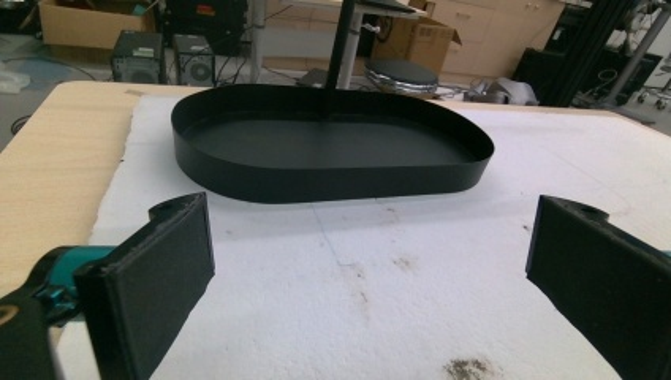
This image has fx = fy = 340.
* **point (75, 227) distance from viewpoint (centimetres):** 22.4
* **distance point (551, 171) to point (111, 323) (centimetres):** 46.7
* **the black oval tray seen at (333, 186) distance from viewpoint (centimetres):** 25.8
* **point (551, 171) behind point (347, 224) (depth) (centimetres):** 16.2
* **distance between the black oval tray seen at (333, 186) and point (347, 224) (centimetres):** 3.1
* **point (111, 323) camera depth (centimetres):** 5.6
* **point (391, 170) → point (280, 243) length (centimetres):** 10.3
